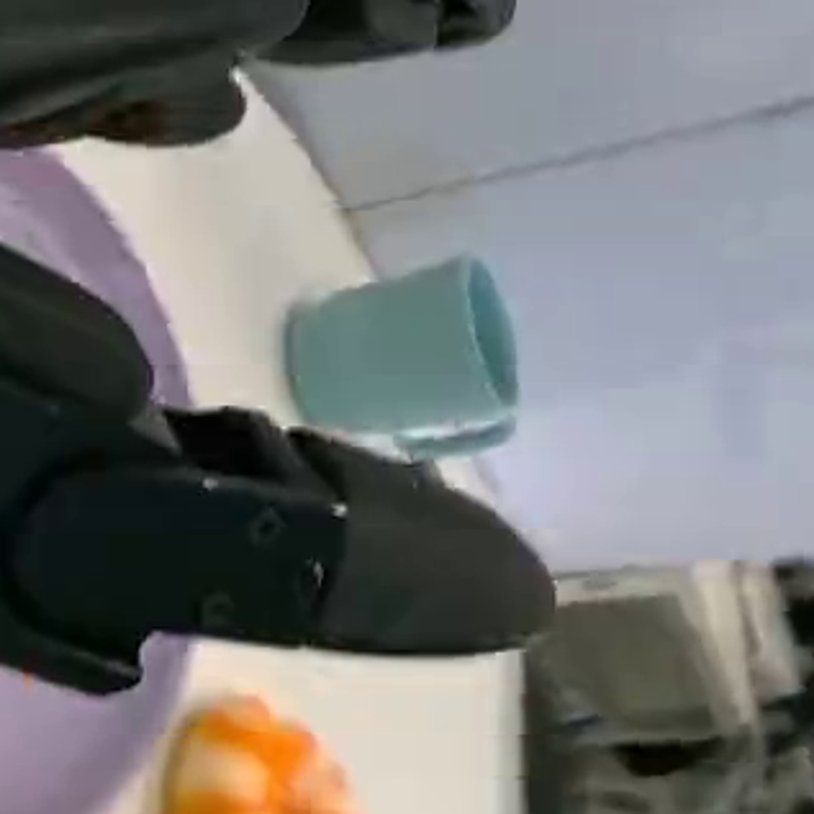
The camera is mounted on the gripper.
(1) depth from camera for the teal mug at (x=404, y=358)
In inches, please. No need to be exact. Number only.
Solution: 18
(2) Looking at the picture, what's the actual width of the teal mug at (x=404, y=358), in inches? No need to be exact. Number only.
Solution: 4
